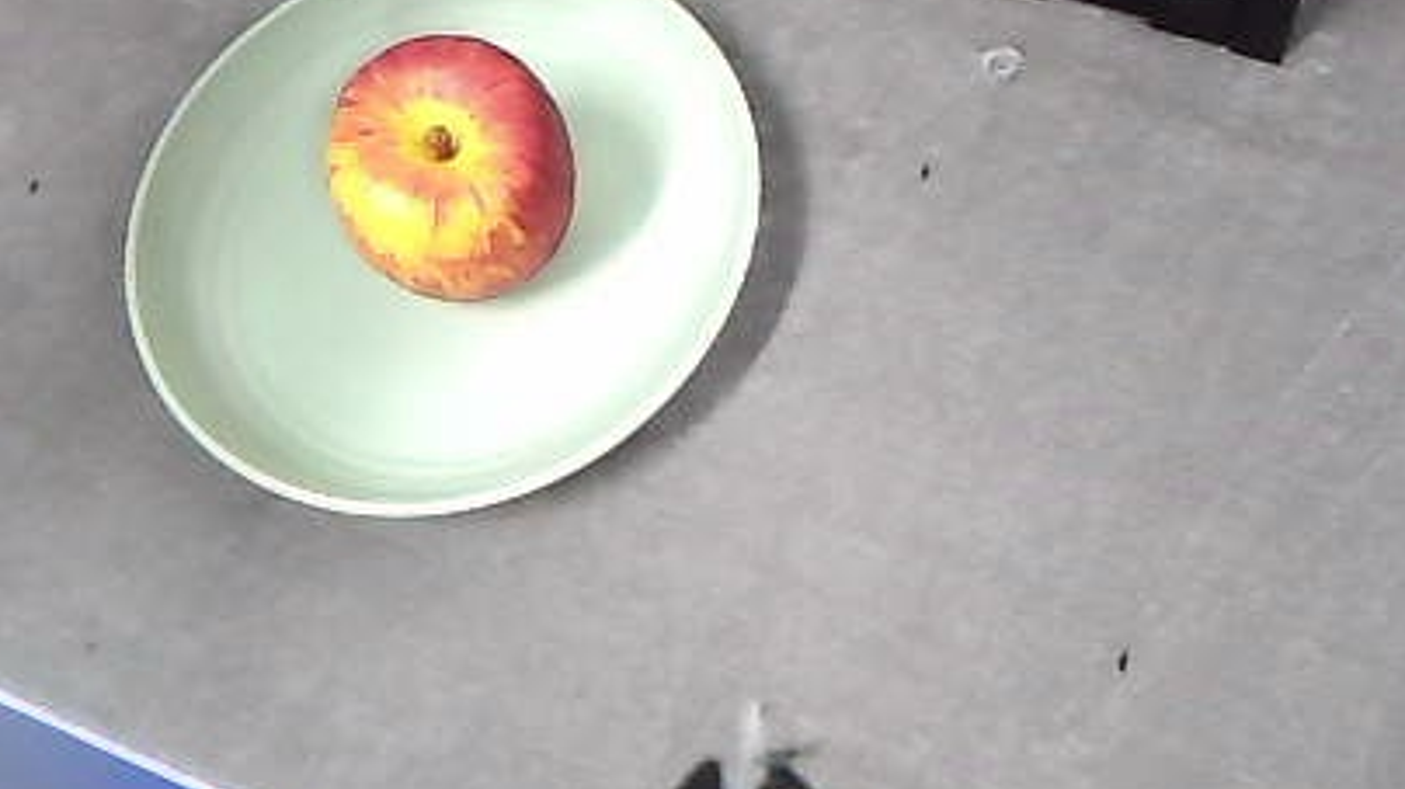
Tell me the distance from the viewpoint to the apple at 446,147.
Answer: 44.7 centimeters from the camera.
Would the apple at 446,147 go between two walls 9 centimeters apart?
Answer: yes
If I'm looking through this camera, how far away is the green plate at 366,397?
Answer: About 47.8 centimeters.
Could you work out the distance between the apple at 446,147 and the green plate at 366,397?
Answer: The distance is about 8.2 centimeters.
